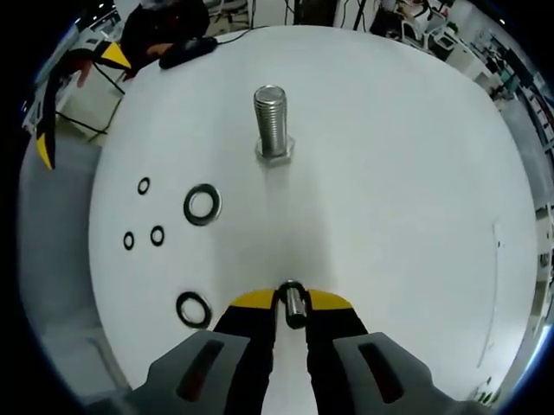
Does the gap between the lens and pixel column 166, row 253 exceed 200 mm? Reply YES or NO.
NO
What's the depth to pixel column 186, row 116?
163 mm
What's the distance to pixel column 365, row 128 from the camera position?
156 mm
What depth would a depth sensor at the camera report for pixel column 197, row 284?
126 mm
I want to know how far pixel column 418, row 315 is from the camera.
114 mm
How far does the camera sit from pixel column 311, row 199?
140 mm
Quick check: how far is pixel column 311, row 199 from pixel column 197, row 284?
112 mm
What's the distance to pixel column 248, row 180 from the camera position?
144 mm
